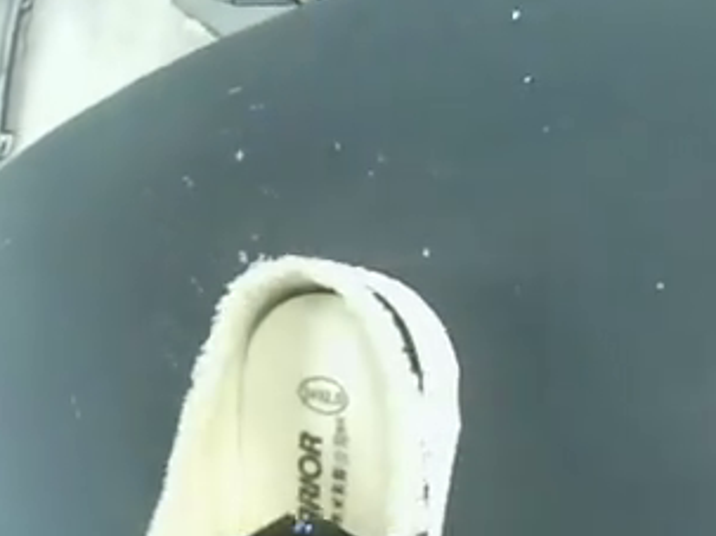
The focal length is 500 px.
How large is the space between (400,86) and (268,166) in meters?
0.061

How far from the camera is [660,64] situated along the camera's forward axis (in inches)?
5.90

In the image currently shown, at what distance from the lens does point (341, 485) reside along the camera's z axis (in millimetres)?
131

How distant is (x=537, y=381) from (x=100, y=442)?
0.680 ft

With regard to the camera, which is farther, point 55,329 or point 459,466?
point 55,329

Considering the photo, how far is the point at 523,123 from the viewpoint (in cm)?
16.6

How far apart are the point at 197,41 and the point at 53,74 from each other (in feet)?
2.019

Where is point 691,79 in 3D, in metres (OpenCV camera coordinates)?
(0.124, -0.074, 0.146)

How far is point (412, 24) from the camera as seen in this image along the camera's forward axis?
18.2 centimetres

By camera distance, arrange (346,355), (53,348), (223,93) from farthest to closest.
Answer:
(53,348) > (223,93) > (346,355)

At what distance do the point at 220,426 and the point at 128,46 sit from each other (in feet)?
4.654

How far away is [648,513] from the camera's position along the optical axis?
0.138 m

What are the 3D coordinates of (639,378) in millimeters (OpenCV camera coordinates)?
(95, 33, 145)

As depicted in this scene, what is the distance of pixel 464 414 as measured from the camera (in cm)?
16.4

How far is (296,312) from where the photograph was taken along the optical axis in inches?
5.57

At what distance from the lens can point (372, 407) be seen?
132 millimetres

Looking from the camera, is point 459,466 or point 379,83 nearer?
point 459,466

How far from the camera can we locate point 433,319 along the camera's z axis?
6.46 inches

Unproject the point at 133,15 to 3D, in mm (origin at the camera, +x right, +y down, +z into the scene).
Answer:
(-620, -770, 1228)

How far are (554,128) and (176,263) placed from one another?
6.37 inches

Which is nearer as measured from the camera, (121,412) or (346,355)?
(346,355)

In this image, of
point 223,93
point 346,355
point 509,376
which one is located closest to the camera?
point 346,355

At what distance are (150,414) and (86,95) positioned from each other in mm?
1383
